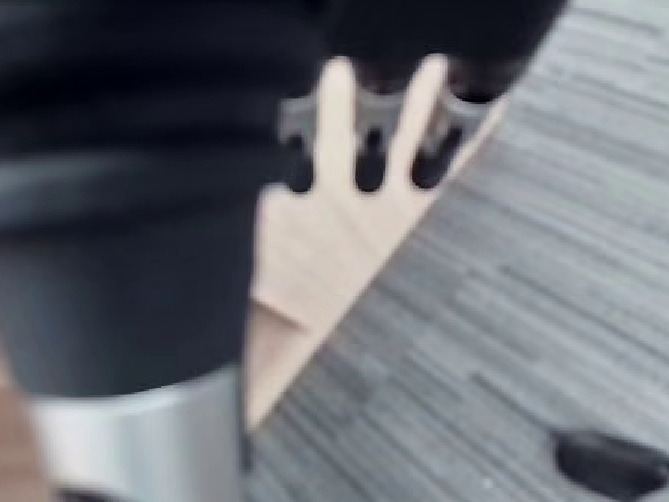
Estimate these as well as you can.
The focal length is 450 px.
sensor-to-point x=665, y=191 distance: 60.4 cm
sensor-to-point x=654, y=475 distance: 46.7 cm
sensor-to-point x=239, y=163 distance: 5.8 cm
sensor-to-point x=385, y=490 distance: 58.0 cm
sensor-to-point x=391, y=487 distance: 57.9 cm
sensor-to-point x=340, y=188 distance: 53.4 cm
